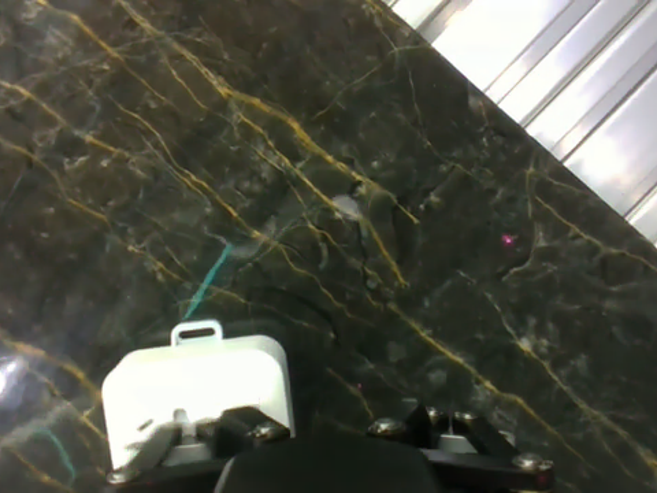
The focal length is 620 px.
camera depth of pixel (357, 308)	0.280m
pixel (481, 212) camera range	0.277m
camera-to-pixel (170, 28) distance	0.267m
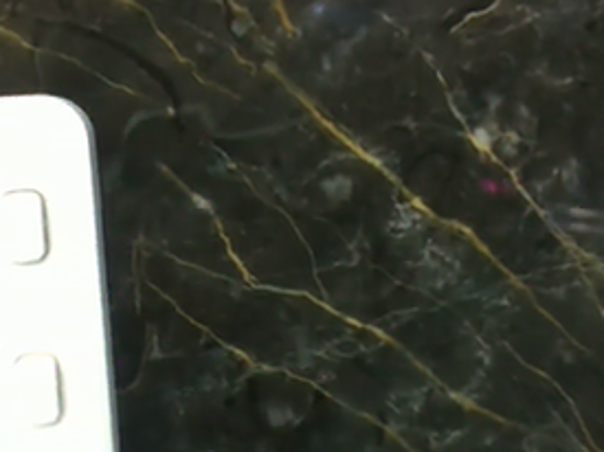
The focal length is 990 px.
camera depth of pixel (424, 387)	0.292m
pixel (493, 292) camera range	0.293m
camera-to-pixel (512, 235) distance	0.292m
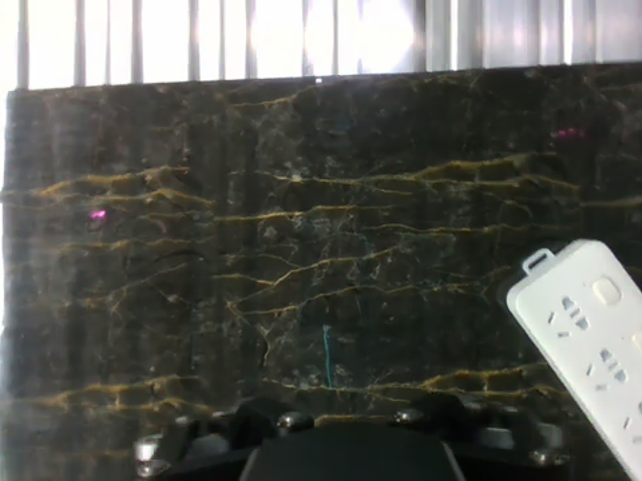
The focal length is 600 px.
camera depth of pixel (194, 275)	0.432m
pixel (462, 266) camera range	0.421m
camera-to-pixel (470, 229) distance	0.420m
